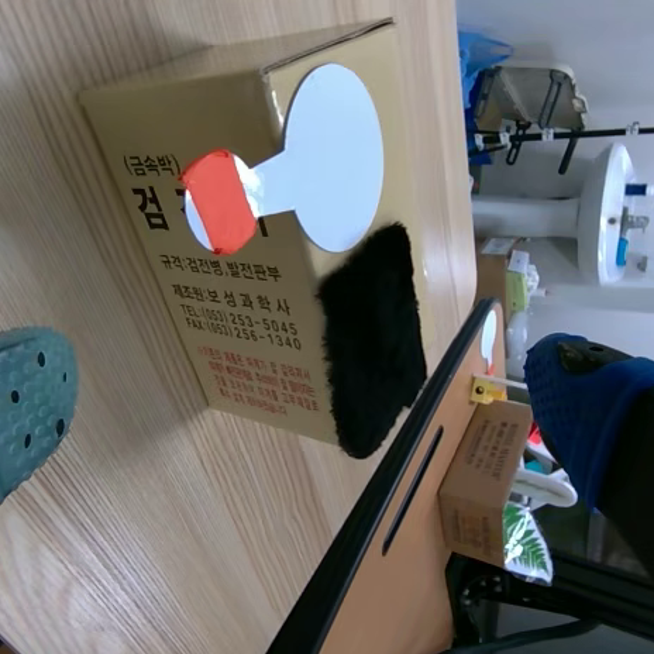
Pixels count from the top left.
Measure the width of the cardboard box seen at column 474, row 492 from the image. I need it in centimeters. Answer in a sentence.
The cardboard box seen at column 474, row 492 has a width of 7.7 centimeters.
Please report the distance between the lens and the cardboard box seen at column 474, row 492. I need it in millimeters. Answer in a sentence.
The cardboard box seen at column 474, row 492 has a depth from the camera of 669 millimeters.
